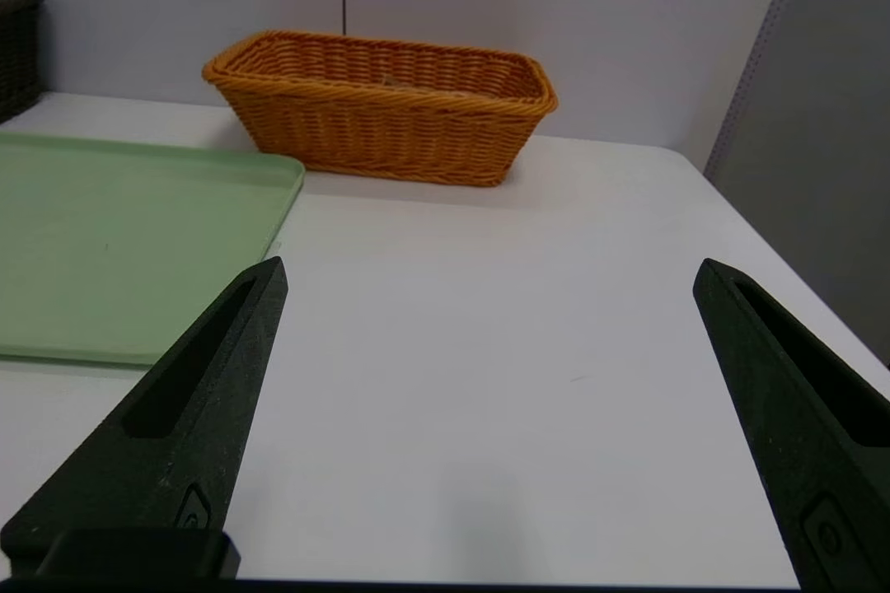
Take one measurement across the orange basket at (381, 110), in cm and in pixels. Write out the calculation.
Real size ≈ 25.9 cm
Edges: (220, 92), (538, 123)
Size in the image = sqrt((538 - 220)^2 + (123 - 92)^2) = 320 px
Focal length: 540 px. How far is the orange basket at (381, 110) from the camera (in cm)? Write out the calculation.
Distance from the camera = focal length * real size / size in the image = 540 * 25.9 / 320 = 43.7 cm
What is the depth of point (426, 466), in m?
0.243
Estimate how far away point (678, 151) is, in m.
0.645
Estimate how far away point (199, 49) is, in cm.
57.4
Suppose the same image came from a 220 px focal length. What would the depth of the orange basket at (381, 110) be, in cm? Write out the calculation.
Distance from the camera = focal length * real size / size in the image = 220 * 25.9 / 320 = 17.8 cm
